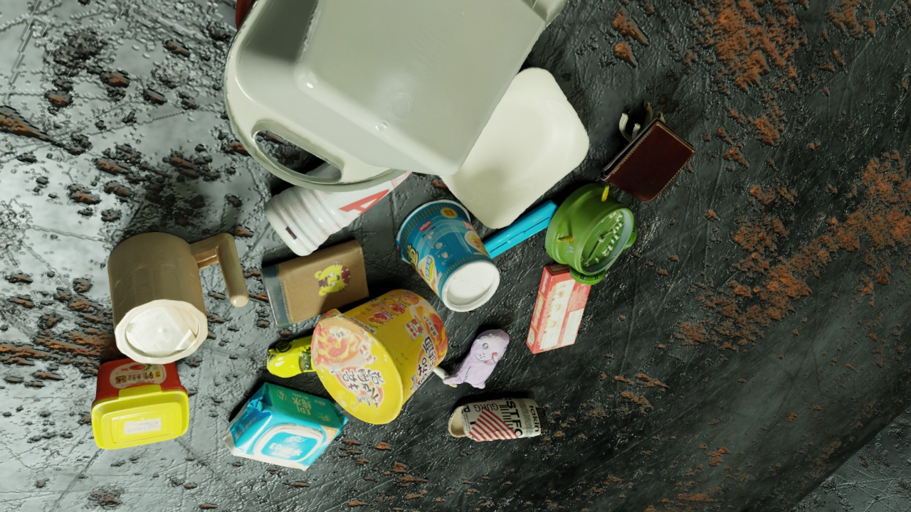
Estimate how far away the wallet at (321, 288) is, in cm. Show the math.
Opposite edges: (267, 298), (365, 267)
Real size ~ 11.6 cm
Apparent size = sqrt((365 - 267)**2 + (298 - 267)**2) = 103 px
Focal length ~ 650 px
Depth = focal length * real size / apparent size = 650 * 11.6 / 103 = 73.2 cm
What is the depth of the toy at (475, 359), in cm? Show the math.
Opposite edges: (499, 329), (453, 387)
Real size ~ 10.7 cm
Apparent size = sqrt((499 - 453)**2 + (387 - 329)**2) = 74 px
Depth = focal length * real size / apparent size = 650 * 10.7 / 74 = 94.0 cm
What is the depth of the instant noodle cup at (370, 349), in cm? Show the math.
Opposite edges: (419, 295), (335, 400)
Real size ~ 15.9 cm
Apparent size = sqrt((419 - 335)**2 + (400 - 295)**2) = 134 px
Depth = focal length * real size / apparent size = 650 * 15.9 / 134 = 77.1 cm
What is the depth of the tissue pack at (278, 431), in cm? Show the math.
Opposite edges: (236, 415), (331, 442)
Real size ~ 12.6 cm
Apparent size = sqrt((331 - 236)**2 + (442 - 415)**2) = 99 px
Depth = focal length * real size / apparent size = 650 * 12.6 / 99 = 82.7 cm
